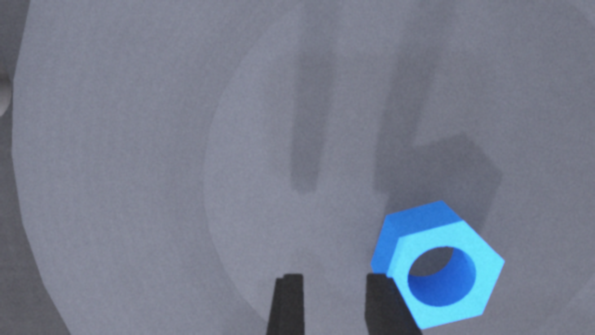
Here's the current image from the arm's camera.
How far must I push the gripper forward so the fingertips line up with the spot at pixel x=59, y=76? Approximately 0.6 in.
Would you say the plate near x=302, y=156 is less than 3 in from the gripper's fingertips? Yes
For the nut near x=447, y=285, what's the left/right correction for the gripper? About 1.5 in right.
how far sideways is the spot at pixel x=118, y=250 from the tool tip For the spot at pixel x=118, y=250: 2.6 in left.
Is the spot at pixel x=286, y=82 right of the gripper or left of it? Should be left.
